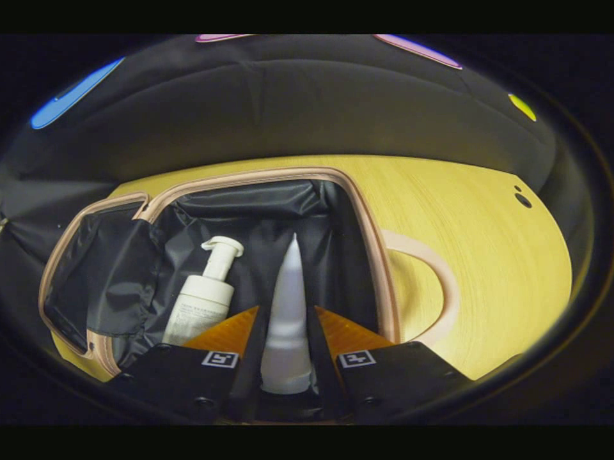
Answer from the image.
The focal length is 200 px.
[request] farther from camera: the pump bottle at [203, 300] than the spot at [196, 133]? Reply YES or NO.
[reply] NO.
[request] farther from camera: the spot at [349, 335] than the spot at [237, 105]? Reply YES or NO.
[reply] NO.
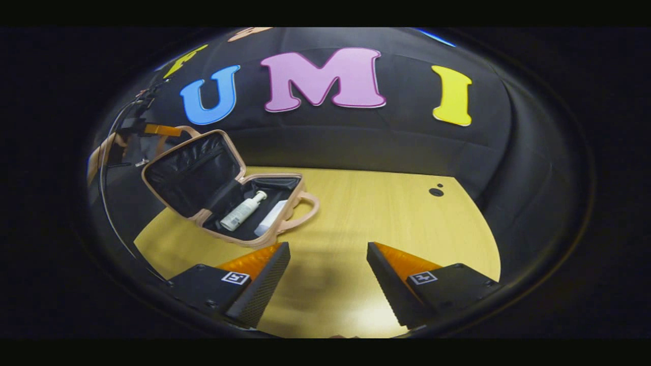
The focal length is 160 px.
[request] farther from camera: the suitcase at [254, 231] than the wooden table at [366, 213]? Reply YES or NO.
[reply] NO.
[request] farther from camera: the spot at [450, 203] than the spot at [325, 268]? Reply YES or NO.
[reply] YES.
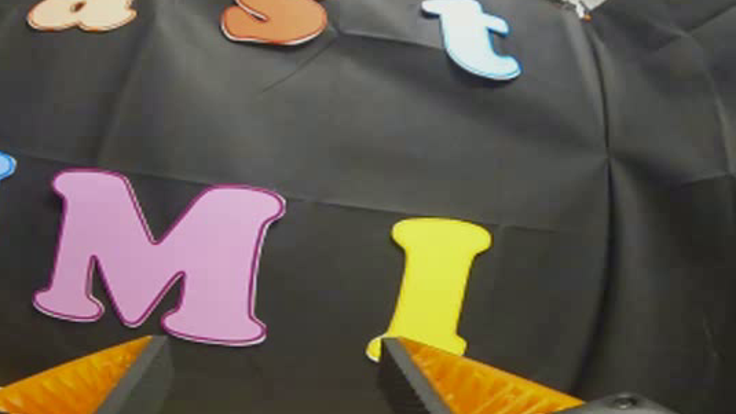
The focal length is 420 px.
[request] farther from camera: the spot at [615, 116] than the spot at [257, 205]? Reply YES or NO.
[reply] YES.
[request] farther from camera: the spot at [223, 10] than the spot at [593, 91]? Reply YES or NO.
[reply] NO.
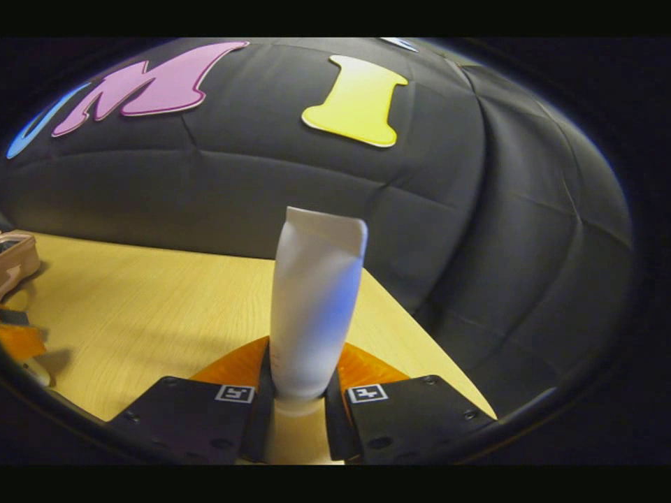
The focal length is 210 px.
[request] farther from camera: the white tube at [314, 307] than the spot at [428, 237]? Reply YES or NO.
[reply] NO.
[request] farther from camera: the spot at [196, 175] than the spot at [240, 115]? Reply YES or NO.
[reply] YES.
